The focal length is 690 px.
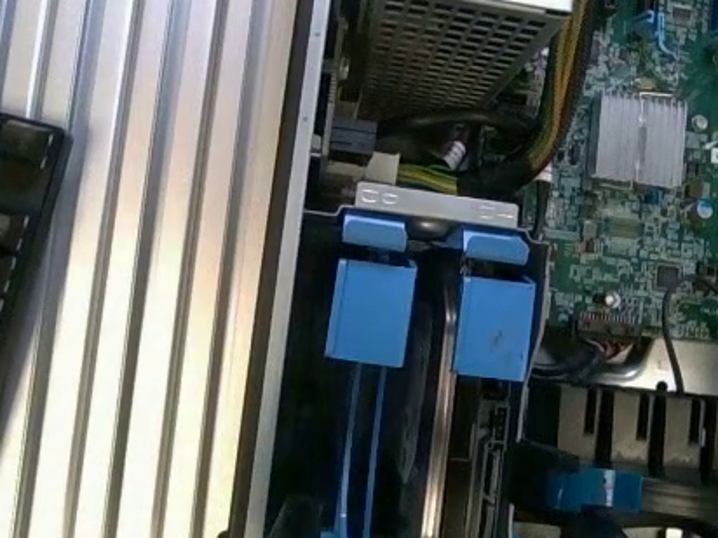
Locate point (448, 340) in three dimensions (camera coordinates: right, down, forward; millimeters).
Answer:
(24, 19, 185)

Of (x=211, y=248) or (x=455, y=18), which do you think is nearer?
(x=455, y=18)

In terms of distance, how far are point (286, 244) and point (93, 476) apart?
0.725ft

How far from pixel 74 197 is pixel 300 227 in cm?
19.2

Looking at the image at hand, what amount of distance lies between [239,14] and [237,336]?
0.158 meters

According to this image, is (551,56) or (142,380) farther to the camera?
(142,380)

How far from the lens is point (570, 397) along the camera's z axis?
244mm

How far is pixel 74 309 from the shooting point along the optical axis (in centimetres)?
32.7

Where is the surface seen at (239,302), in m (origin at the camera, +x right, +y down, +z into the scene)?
(-0.057, 0.016, 0.334)

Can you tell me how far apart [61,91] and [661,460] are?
306mm

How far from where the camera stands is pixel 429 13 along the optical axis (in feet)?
0.604

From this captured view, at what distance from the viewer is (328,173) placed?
0.203 m

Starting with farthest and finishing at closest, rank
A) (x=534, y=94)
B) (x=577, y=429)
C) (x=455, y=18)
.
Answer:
(x=534, y=94), (x=577, y=429), (x=455, y=18)

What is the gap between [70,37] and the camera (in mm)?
329

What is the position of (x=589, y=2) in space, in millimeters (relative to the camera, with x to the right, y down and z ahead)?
(83, -96, 240)

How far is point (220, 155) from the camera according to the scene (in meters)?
0.334

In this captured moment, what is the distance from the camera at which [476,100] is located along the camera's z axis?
10.17 inches

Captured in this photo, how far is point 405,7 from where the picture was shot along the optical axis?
0.184 m

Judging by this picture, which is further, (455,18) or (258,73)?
(258,73)

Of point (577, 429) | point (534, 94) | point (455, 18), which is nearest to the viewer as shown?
point (455, 18)

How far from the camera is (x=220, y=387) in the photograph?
1.091 ft

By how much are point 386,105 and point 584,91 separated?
0.364ft

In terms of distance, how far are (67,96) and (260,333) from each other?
0.222 metres
